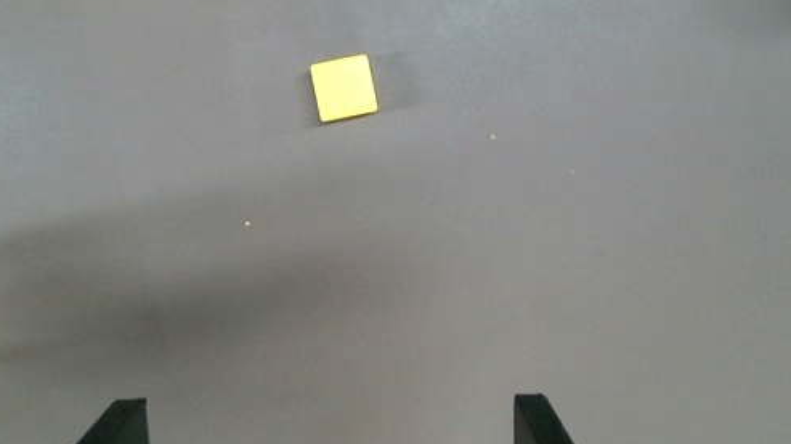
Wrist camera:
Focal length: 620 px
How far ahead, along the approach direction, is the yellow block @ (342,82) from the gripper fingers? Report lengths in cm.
37.8 centimetres from the fingertips.
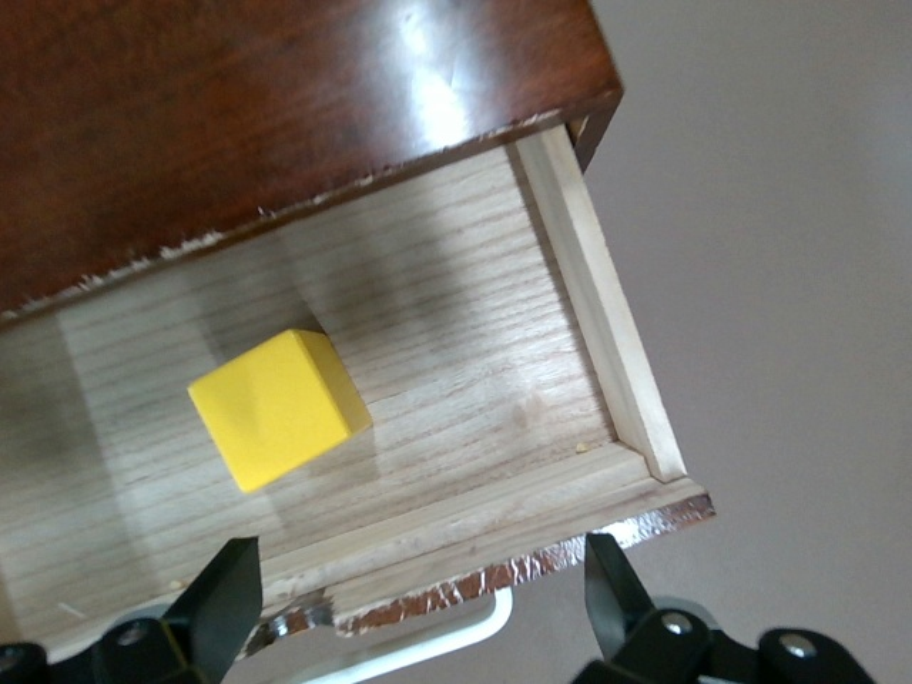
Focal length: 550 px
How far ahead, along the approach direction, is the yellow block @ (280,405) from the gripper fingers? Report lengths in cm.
5.6 centimetres from the fingertips.
